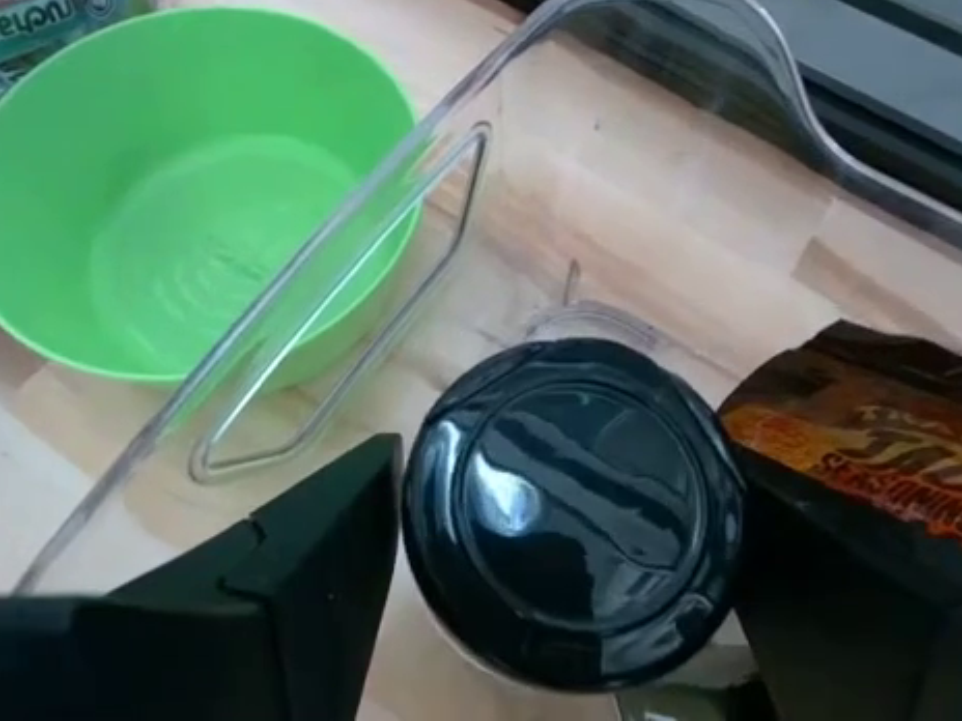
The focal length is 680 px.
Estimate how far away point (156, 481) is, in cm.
18.9
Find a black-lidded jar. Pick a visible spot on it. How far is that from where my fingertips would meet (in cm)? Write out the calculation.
Where the fingertips would meet: at (559, 464), depth ≈ 10.9 cm
Black-lidded jar: at (571, 502), depth ≈ 8.3 cm
Ahead = object depth - fingertip depth = 8.3 - 10.9 = -2.6 cm
Right of the fingertips ≈ -0.1 cm
Down from the fingertips ≈ 0.0 cm
Total distance = √(ahead² + right² + down²) = √((-2.6)² + (-0.1)² + 0.0²) = 2.6 cm
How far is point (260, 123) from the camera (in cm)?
22.8
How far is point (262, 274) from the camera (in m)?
0.21
